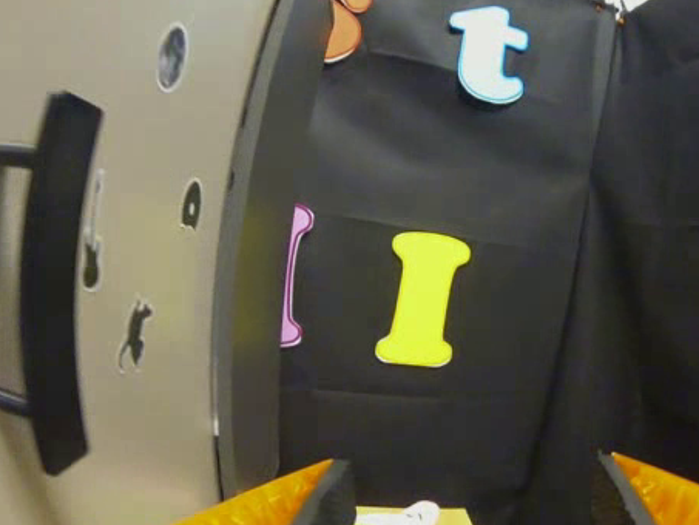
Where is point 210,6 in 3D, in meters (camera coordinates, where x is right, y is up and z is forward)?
(-0.098, 0.178, 0.270)

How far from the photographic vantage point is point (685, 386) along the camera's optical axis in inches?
22.76

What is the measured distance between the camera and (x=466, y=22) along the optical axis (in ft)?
2.842

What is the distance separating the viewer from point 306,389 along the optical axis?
35.18 inches

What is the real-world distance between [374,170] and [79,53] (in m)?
0.735

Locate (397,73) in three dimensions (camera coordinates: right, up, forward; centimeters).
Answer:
(7.7, 40.1, 86.6)

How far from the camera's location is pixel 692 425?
21.70 inches

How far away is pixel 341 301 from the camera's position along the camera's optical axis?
88.5 centimetres

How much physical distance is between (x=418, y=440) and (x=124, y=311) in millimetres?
812

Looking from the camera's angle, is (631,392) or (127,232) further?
(631,392)

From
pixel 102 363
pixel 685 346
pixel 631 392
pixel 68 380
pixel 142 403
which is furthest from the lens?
pixel 631 392

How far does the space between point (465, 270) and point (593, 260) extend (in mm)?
249

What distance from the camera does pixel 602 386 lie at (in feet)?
2.584

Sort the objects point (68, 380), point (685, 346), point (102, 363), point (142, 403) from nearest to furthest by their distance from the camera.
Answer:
1. point (68, 380)
2. point (102, 363)
3. point (142, 403)
4. point (685, 346)

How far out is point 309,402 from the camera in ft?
2.941

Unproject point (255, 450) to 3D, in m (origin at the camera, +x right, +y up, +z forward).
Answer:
(-0.116, -0.238, 0.524)

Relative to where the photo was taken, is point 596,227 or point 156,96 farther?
point 596,227

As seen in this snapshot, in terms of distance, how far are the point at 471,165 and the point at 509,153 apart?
83mm

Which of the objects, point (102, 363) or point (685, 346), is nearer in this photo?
point (102, 363)

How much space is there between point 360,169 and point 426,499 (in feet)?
2.524

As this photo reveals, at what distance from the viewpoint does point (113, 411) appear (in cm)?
22.7

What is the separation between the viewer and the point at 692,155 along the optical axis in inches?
24.54

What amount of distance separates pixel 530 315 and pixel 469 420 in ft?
0.880
